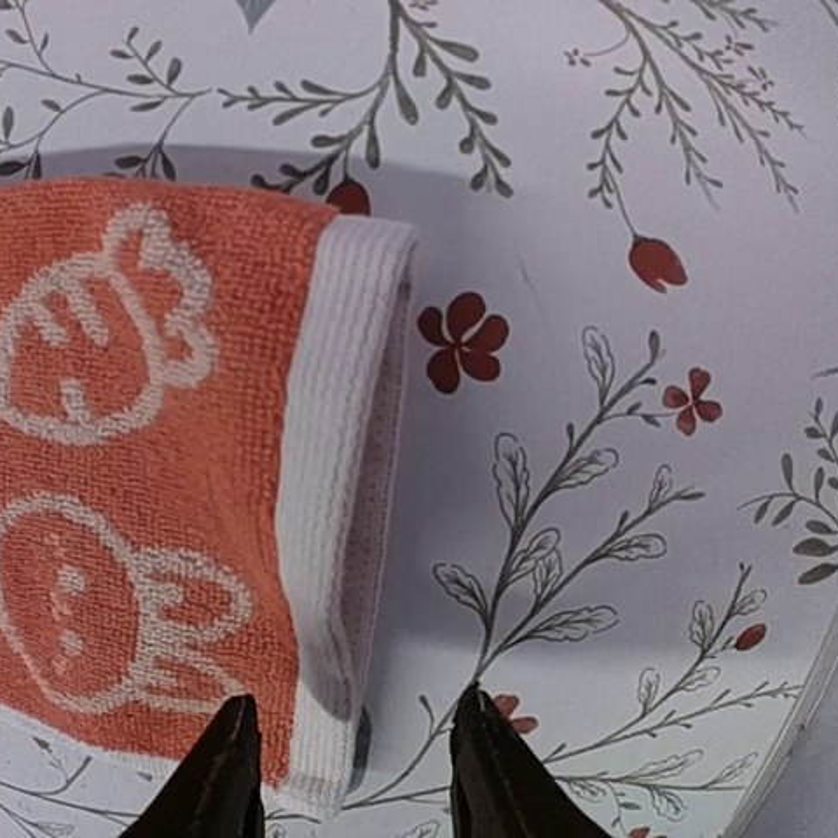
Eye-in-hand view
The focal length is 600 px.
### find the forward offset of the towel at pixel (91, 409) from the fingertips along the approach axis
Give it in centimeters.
approximately 3.4 cm

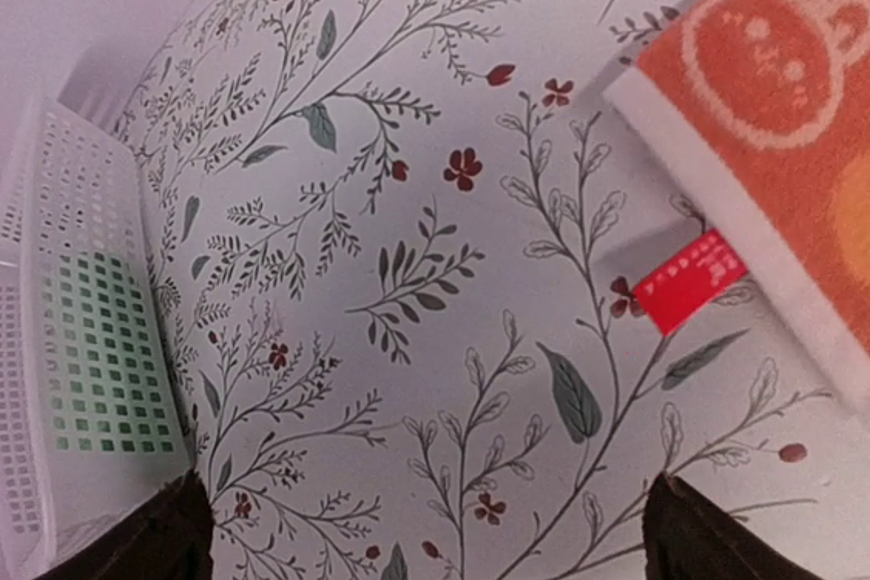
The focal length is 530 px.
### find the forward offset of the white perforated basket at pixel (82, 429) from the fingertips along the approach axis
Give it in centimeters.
approximately 9.2 cm

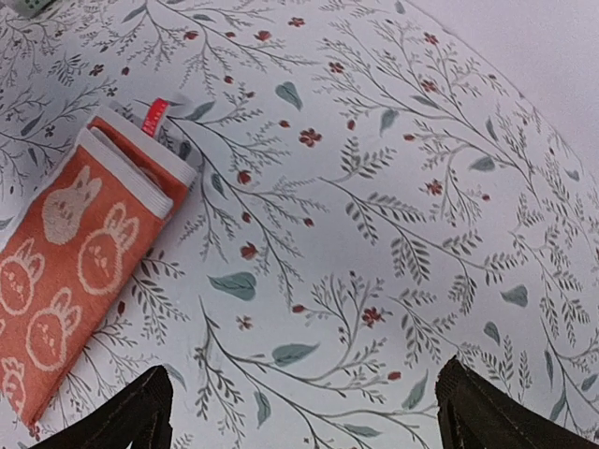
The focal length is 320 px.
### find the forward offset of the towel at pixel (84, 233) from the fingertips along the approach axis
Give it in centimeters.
approximately 11.5 cm

